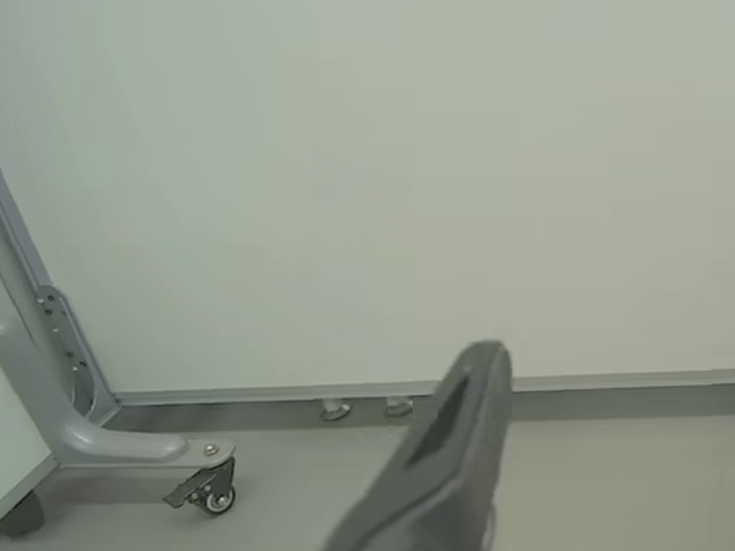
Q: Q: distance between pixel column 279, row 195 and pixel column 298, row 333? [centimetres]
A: 17.5 centimetres
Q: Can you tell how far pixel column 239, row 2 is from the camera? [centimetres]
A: 82.2 centimetres
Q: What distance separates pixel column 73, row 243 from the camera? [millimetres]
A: 1023 millimetres
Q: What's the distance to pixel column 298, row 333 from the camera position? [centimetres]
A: 97.7 centimetres
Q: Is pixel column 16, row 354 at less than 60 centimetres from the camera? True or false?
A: false
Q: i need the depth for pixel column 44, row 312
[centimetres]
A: 105.1 centimetres
